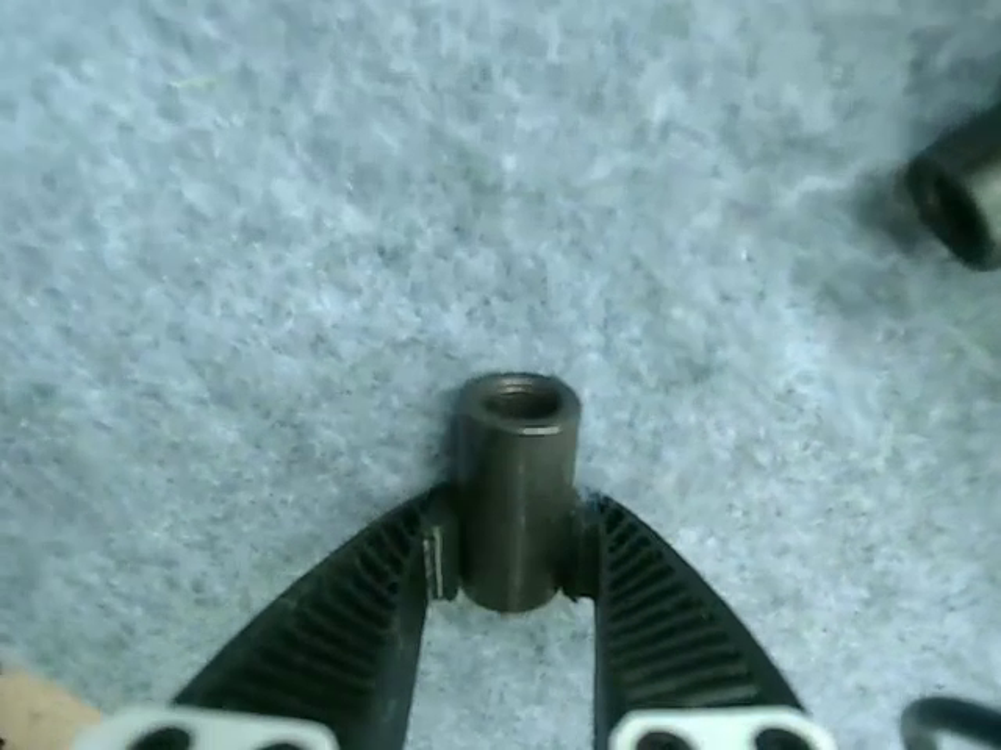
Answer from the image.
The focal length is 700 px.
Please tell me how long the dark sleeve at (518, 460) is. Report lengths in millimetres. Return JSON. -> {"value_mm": 38}
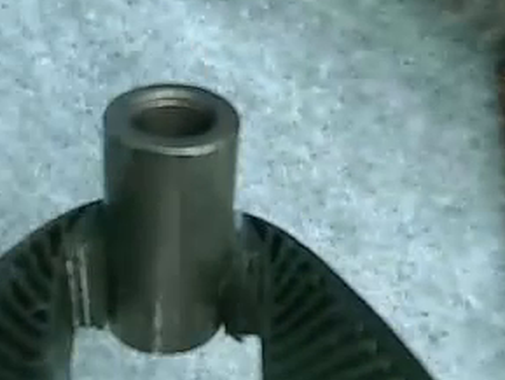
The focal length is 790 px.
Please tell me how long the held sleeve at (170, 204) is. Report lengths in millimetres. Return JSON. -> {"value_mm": 39}
